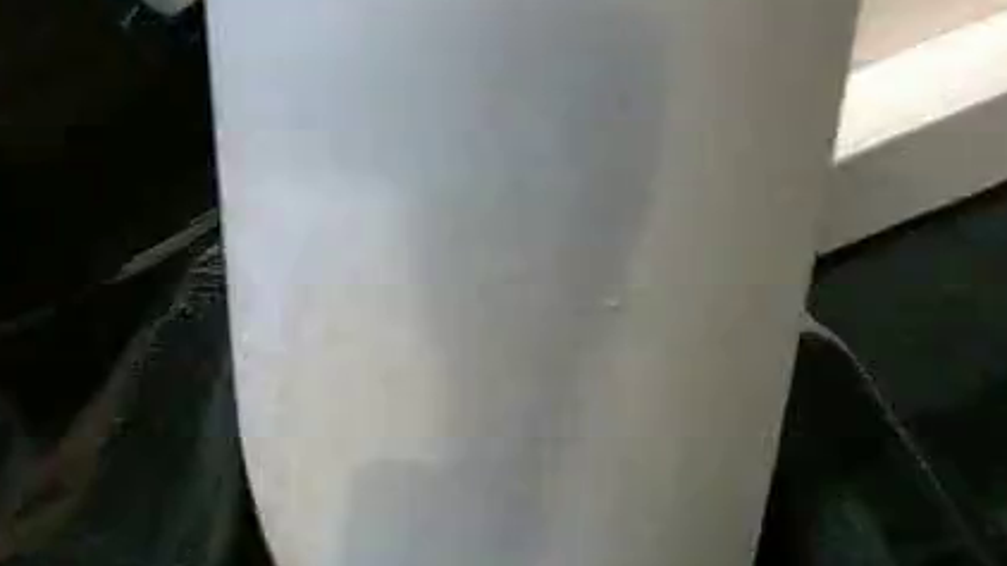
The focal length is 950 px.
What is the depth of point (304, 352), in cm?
6.3
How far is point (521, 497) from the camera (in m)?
0.06
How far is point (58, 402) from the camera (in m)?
0.24
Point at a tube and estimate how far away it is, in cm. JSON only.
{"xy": [542, 185], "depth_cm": 5.4}
